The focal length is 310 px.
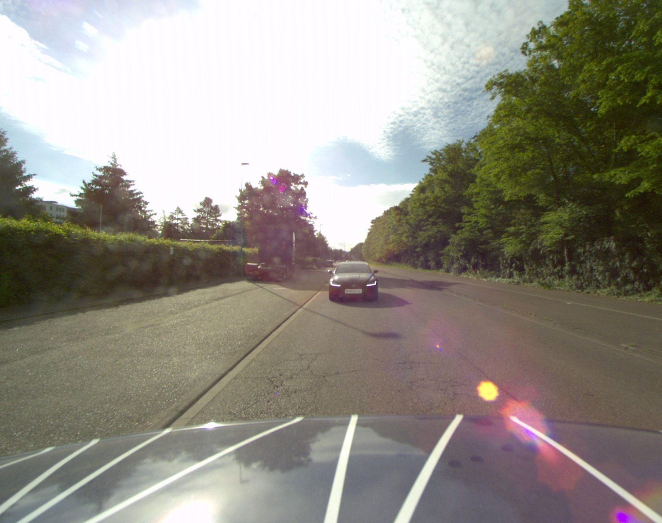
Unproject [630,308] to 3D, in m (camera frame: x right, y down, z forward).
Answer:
(9.05, 1.43, 8.62)

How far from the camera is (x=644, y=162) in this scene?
8479 mm

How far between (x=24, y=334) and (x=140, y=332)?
1.97 meters

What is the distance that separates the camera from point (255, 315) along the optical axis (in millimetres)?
9330

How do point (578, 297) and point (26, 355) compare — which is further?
point (578, 297)

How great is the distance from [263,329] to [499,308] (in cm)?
780

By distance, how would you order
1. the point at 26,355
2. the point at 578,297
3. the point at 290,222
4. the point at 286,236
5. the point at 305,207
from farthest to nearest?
1. the point at 305,207
2. the point at 290,222
3. the point at 286,236
4. the point at 578,297
5. the point at 26,355

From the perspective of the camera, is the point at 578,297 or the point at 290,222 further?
the point at 290,222

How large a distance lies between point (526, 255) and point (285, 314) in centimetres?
1529

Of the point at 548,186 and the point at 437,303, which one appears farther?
the point at 548,186

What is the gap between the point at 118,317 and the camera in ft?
27.9

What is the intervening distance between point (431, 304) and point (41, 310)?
11781 mm

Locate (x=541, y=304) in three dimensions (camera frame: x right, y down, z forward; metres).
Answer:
(7.50, 1.53, 10.38)

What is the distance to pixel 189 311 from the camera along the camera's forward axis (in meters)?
9.66

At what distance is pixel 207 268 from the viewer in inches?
782

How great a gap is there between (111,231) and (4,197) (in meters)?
7.42

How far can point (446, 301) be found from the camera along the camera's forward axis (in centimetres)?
1254

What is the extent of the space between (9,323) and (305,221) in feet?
129

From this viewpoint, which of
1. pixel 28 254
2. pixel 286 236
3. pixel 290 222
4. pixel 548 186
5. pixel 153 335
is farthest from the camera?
pixel 290 222

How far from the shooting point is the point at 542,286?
1416 centimetres

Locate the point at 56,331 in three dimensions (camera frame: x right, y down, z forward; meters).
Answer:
(-5.71, 1.45, 7.01)

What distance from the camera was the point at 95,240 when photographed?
11.5 m

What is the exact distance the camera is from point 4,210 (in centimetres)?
2805
